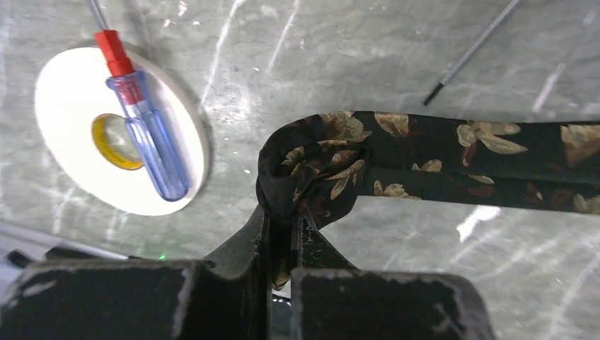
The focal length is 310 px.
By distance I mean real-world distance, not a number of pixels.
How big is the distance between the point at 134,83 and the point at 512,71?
0.195 metres

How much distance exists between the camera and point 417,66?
0.156 meters

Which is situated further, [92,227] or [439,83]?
[92,227]

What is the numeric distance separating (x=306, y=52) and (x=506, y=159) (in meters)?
0.119

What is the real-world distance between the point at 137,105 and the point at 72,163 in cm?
9.6

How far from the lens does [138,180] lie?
0.715 feet

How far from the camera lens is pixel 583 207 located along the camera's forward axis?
6.59 inches

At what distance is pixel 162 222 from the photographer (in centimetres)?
24.8

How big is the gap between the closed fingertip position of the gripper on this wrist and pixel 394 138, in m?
0.068

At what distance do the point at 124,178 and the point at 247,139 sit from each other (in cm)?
9.9

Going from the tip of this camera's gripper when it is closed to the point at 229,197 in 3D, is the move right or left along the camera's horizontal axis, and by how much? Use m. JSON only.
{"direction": "left", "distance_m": 0.044}

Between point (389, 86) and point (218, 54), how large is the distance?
97mm

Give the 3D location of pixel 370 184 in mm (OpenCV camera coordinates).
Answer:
(41, 7, 177)

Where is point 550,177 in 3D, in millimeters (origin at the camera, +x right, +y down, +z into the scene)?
(133, 3, 160)

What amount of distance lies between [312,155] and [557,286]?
0.198 meters

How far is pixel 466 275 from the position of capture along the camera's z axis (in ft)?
0.705

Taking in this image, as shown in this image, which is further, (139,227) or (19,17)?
(139,227)

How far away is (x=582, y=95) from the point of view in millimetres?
148

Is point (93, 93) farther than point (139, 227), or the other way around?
point (139, 227)

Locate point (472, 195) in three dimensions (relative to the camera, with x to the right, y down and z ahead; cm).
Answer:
(10.0, 1.3, 17.6)

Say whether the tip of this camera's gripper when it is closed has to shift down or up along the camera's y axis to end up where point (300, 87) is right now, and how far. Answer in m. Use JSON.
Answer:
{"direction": "up", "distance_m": 0.065}

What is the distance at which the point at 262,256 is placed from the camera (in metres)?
0.082

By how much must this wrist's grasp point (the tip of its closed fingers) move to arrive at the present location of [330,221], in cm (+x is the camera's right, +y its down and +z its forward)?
(2.3, 0.9, 1.2)

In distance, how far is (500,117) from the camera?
0.524 feet

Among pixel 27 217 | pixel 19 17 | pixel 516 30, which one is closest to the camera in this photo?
pixel 516 30

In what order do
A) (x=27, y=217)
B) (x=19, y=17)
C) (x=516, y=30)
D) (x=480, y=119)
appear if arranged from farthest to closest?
(x=27, y=217)
(x=19, y=17)
(x=480, y=119)
(x=516, y=30)

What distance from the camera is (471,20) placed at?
0.142 metres
